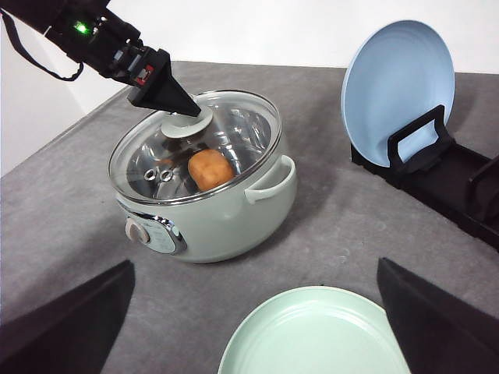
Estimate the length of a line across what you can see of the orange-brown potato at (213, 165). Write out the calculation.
Physical span ~ 5.7 cm
Opposite edges: (191, 177), (226, 159)
Apparent span = sqrt((226 - 191)**2 + (177 - 159)**2) = 39 px
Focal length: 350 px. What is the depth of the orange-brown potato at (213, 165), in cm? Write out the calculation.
Depth = focal length * physical span / apparent span = 350 * 5.7 / 39 = 51.2 cm
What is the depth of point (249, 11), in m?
0.843
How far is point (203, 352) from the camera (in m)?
0.405
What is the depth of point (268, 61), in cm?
90.9
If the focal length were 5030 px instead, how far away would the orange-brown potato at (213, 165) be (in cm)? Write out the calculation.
Depth = focal length * physical span / apparent span = 5030 * 5.7 / 39 = 735.2 cm
